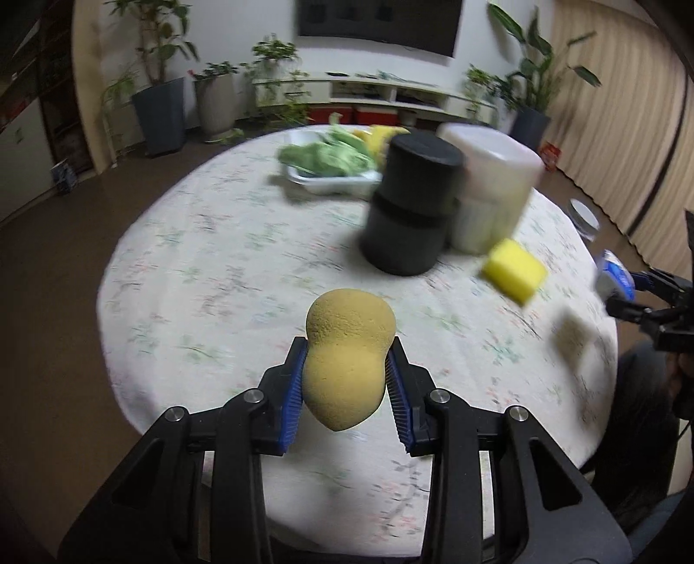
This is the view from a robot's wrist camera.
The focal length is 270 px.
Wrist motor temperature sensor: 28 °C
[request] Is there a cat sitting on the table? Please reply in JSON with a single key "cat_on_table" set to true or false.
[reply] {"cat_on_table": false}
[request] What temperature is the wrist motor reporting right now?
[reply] 28 °C
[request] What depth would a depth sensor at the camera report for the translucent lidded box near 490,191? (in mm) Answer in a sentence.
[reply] The translucent lidded box near 490,191 sits 211 mm from the camera.
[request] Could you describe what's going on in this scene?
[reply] A round table with a pale floral covering stands in a room with potted plants, a wall-mounted screen and a long white cabinet. On the table are a black cylindrical container, a translucent container, a yellow block and a white tray with green and yellow items. A gripper is in the foreground, and part of another one shows at the right edge.
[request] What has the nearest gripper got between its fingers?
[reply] It is holding a tan, gourd-shaped object that looks like a sponge.
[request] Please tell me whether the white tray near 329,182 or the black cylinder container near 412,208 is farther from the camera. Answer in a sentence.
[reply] Depth comparison of the white tray near 329,182 and the black cylinder container near 412,208: the farther is the white tray.
